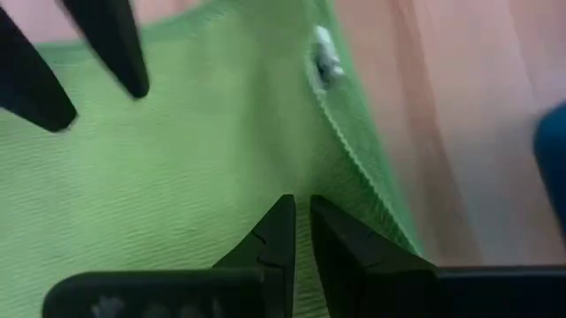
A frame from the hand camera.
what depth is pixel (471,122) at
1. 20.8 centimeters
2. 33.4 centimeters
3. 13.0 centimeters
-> 3.
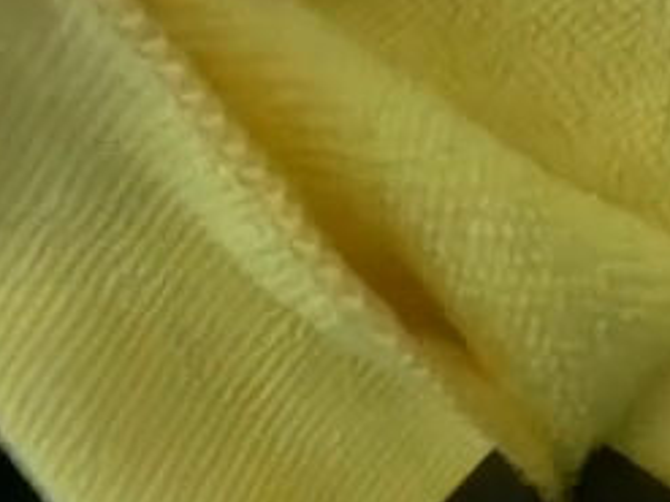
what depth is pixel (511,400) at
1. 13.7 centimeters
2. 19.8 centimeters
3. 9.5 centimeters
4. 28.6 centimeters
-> 3.
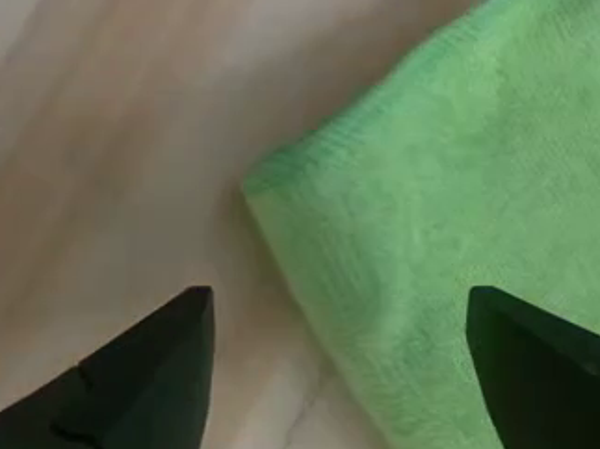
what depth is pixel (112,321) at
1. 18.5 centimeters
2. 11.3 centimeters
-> 2.
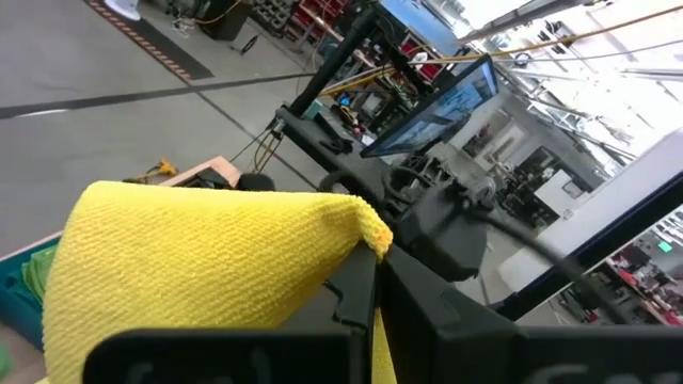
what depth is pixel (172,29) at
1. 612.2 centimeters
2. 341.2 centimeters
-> 2.
